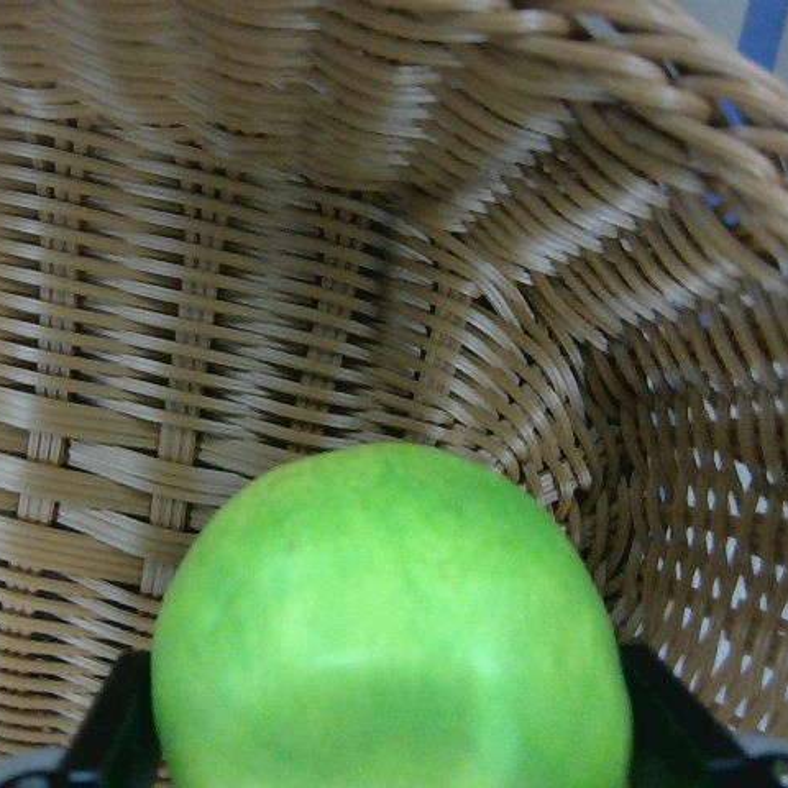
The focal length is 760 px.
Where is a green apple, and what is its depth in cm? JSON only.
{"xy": [383, 619], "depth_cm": 11.8}
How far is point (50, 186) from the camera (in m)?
0.18
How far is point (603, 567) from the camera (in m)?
0.20
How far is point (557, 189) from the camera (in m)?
0.15
